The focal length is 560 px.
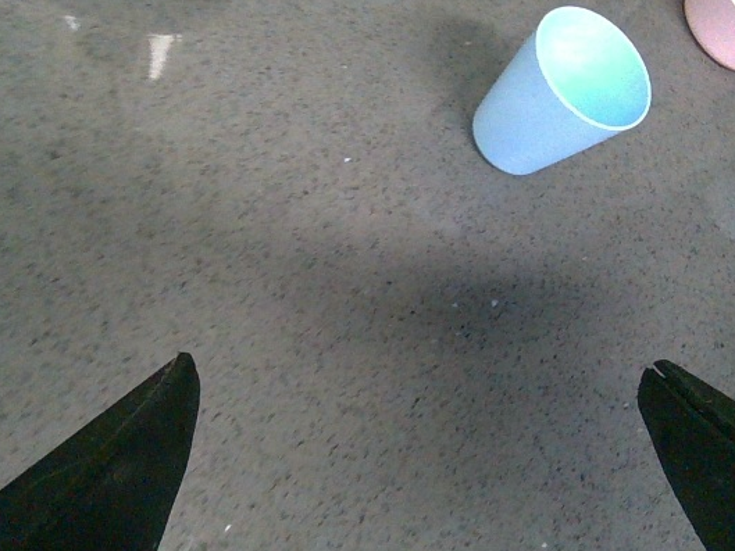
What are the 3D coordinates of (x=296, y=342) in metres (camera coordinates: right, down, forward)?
(-0.035, 0.033, 0.276)

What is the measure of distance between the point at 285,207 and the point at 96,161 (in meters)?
0.094

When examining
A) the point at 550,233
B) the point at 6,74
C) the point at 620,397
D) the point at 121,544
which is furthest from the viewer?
the point at 550,233

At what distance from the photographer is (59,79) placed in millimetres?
269

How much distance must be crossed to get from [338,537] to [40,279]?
6.92 inches

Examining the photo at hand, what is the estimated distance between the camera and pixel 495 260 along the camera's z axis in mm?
336

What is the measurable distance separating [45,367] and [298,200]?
0.469ft

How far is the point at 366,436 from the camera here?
10.76 inches

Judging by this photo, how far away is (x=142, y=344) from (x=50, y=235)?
0.212ft

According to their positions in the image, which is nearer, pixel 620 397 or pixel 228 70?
pixel 228 70

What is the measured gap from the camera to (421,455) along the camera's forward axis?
280 millimetres

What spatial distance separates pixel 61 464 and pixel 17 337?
0.194 metres

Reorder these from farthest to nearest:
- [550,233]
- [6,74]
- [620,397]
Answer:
[550,233] > [620,397] > [6,74]

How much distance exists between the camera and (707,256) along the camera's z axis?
404 millimetres

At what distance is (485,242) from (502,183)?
0.045m

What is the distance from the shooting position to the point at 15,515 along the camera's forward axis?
0.063 m

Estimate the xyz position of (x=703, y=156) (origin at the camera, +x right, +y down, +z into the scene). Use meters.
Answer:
(0.270, -0.096, 0.440)

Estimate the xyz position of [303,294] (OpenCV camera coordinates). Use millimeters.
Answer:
(-33, 10, 285)

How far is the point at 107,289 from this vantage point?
0.822ft

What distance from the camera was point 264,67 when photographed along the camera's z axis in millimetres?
315

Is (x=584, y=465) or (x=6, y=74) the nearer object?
(x=6, y=74)

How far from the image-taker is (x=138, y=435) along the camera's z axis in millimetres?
79

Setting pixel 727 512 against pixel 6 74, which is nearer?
pixel 727 512
